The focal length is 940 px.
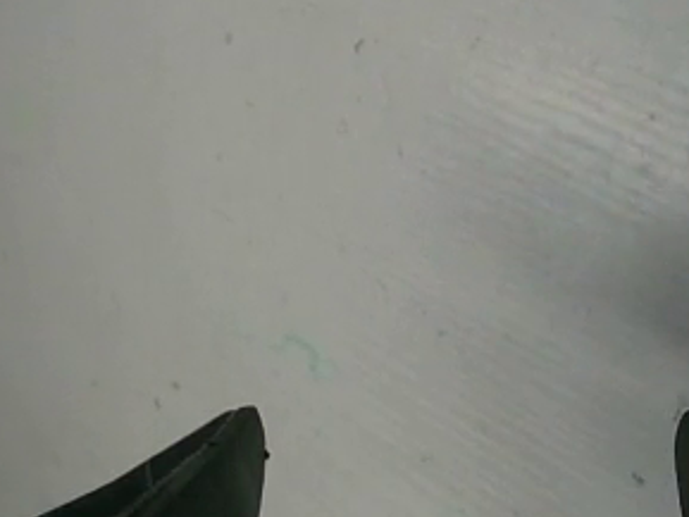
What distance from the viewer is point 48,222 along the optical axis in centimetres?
32.9

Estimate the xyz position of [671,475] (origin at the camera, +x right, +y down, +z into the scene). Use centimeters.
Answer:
(6.3, 4.2, 17.4)

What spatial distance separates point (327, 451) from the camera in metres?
0.25

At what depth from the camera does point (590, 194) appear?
0.17 m

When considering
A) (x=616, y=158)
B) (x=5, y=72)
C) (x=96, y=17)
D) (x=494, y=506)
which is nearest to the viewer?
(x=616, y=158)

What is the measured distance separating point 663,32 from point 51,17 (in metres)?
0.20

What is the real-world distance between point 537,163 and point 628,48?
0.03 metres

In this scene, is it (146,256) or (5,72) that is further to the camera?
(5,72)

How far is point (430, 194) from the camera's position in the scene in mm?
202

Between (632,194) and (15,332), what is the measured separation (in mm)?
270

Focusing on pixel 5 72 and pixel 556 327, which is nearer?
pixel 556 327

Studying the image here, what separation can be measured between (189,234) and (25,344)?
127 mm

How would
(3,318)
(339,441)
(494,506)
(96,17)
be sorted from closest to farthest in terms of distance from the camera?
(494,506) < (339,441) < (96,17) < (3,318)

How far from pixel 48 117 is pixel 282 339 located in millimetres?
116

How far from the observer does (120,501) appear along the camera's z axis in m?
0.10

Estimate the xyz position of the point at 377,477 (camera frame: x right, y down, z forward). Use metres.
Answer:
(0.009, 0.056, 0.238)

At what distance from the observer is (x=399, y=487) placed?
0.23m

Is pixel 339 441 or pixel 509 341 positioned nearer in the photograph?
pixel 509 341

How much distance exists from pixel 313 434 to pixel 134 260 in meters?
0.08

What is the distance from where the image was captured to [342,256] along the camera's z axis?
22.7cm

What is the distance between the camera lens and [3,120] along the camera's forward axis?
33.3 cm

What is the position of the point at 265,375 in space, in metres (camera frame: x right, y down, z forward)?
(-0.021, 0.032, 0.261)

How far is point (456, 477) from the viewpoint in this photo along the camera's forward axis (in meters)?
0.22
